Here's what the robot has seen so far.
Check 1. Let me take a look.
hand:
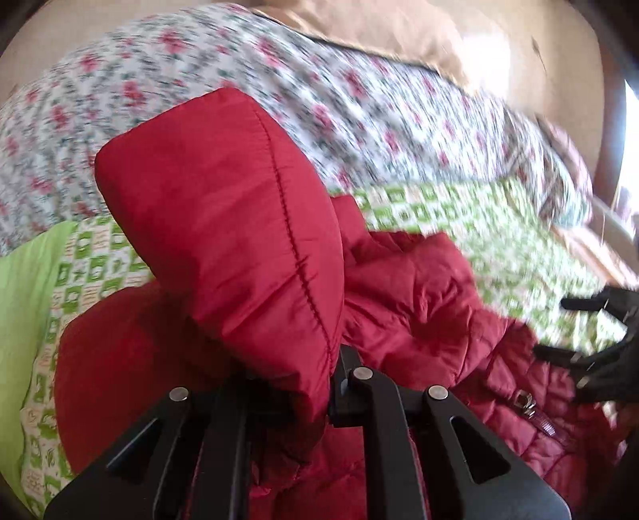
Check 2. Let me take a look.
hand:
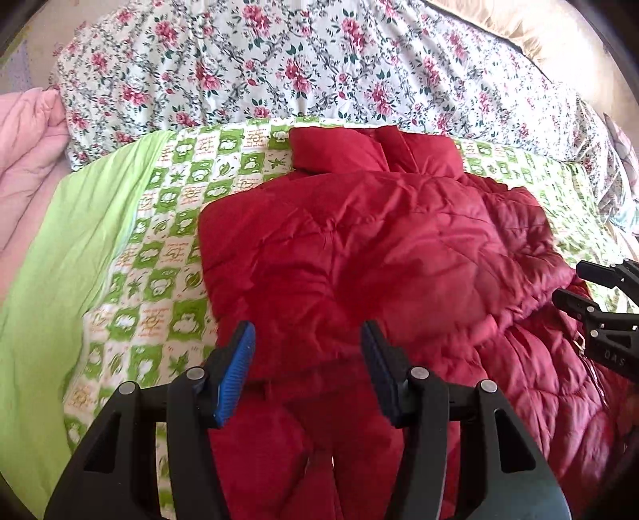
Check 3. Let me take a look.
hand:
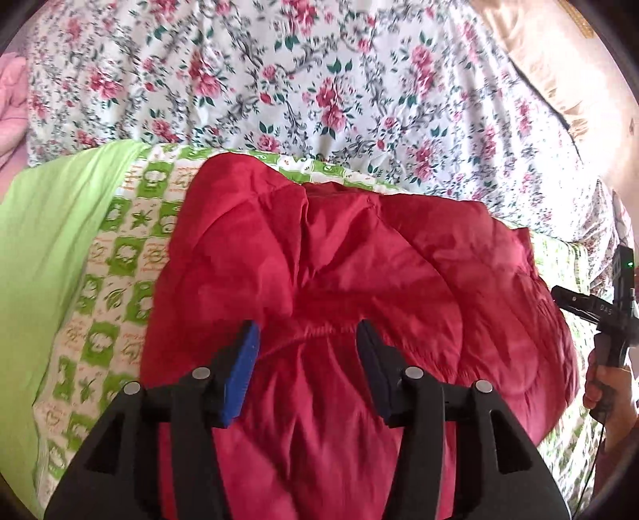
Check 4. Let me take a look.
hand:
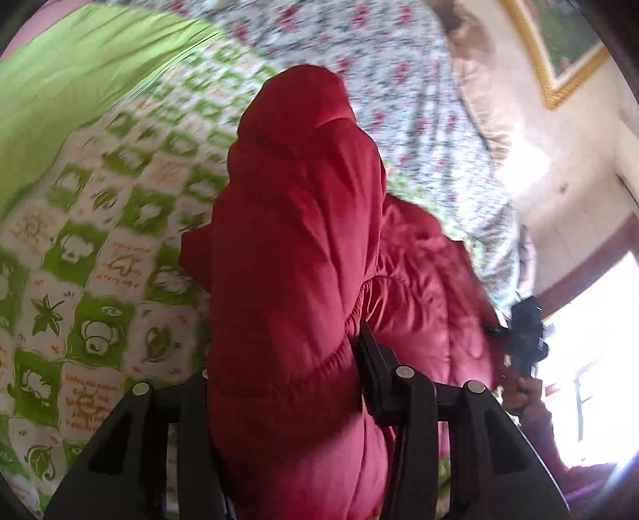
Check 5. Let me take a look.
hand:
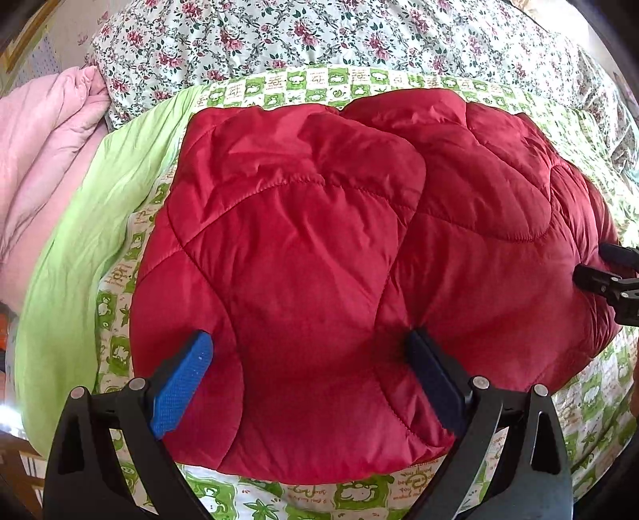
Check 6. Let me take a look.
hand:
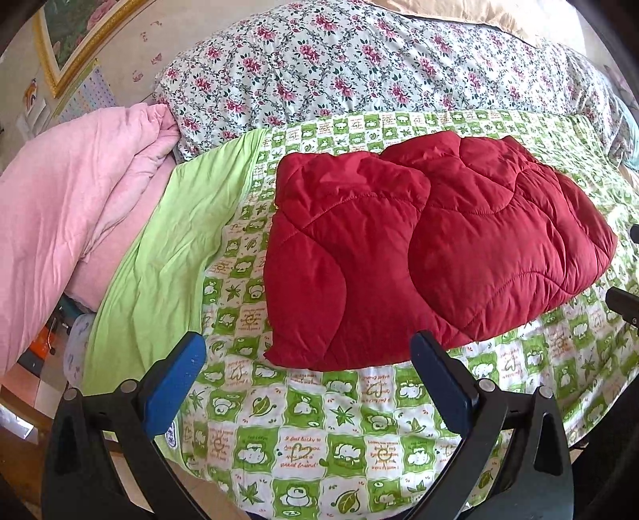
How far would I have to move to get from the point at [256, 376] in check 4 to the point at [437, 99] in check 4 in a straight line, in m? around 0.608 m
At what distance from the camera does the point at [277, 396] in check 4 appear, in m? around 0.070 m
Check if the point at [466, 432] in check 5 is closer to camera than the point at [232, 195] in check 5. yep
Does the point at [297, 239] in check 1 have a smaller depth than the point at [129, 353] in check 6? yep
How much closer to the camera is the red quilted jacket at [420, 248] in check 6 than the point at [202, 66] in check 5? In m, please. 0.142 m
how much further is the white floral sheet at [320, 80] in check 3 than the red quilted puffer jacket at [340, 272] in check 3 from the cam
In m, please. around 0.053 m
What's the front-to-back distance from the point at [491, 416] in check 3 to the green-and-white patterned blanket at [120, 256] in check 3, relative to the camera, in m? around 0.152 m
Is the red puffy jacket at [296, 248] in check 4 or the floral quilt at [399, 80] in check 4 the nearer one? the red puffy jacket
